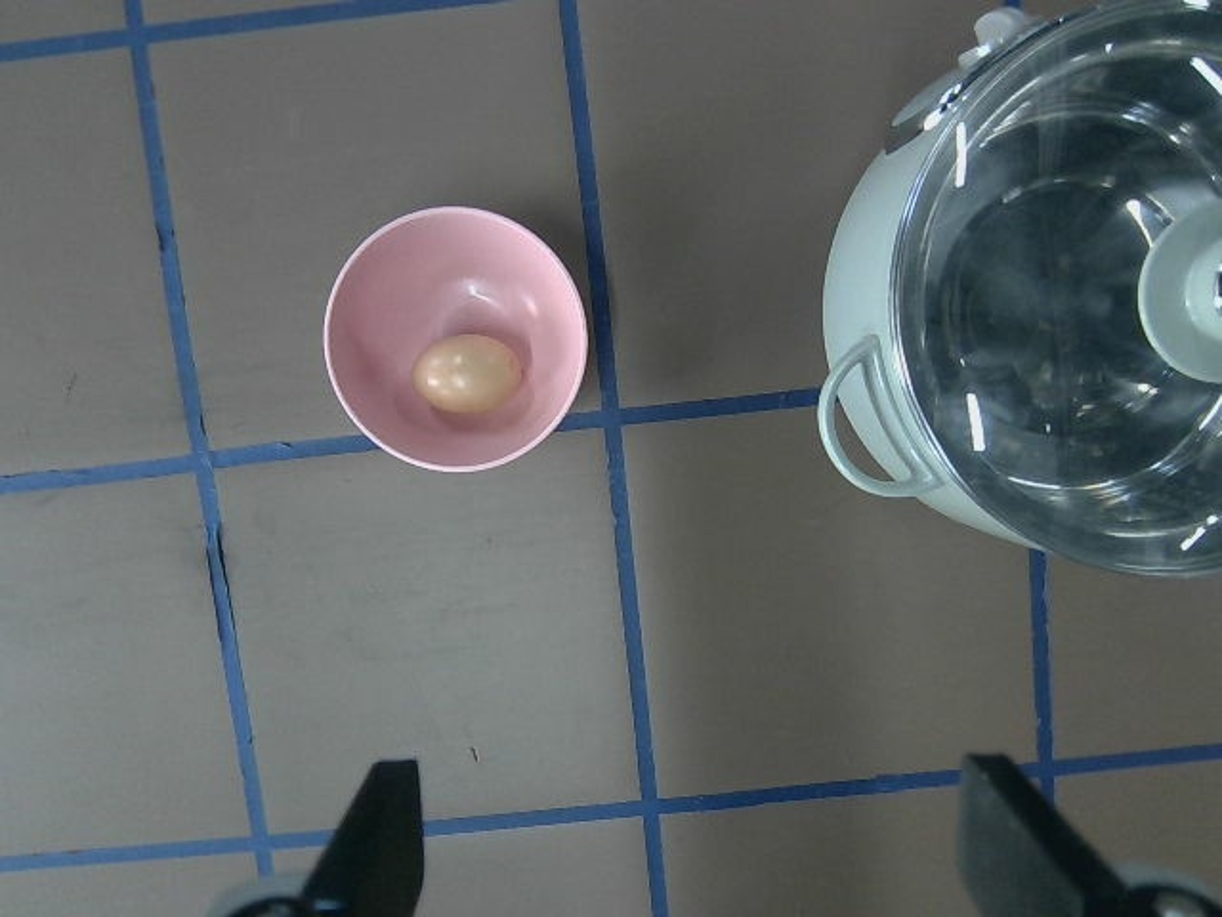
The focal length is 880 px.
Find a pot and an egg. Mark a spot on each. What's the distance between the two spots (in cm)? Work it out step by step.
Pot: at (863, 325), depth ≈ 40.1 cm
Egg: at (468, 373), depth ≈ 47.2 cm
Difference in the image plane ≈ 19.2 cm
Depth difference = 47.2 − 40.1 = 7.1 cm
Straight-line distance = √(difference in the image plane² + depth difference²) = √(19.2² + 7.1²) = 20.5 cm
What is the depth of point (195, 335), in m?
0.507
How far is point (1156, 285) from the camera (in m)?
0.371
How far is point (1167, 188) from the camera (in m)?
0.436
